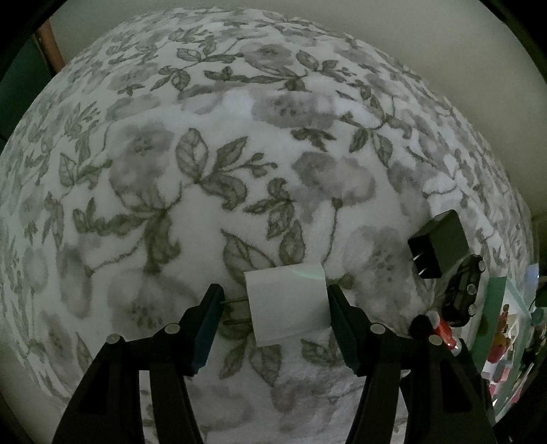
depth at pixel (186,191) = 136 mm
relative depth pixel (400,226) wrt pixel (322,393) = 34 mm
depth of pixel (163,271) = 124 mm
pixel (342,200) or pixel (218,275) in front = Pixel (218,275)
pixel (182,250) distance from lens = 128 mm
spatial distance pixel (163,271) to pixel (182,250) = 20 mm
